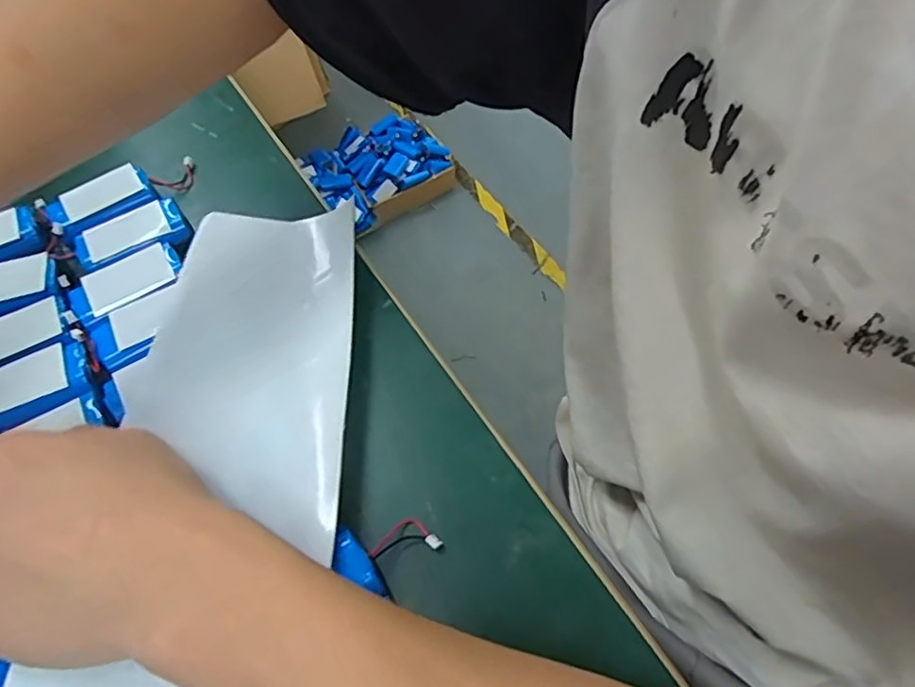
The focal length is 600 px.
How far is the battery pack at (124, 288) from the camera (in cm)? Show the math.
Edge pixels: (71, 307), (177, 255)
Actual size: about 7.4 cm
Apparent size = sqrt((177 - 71)^2 + (307 - 255)^2) = 118 px
Depth = focal length * actual size / apparent size = 600 * 7.4 / 118 = 37.6 cm
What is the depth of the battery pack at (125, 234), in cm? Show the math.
Edge pixels: (74, 251), (184, 217)
Actual size: about 7.6 cm
Apparent size = sqrt((184 - 74)^2 + (251 - 217)^2) = 115 px
Depth = focal length * actual size / apparent size = 600 * 7.6 / 115 = 39.7 cm
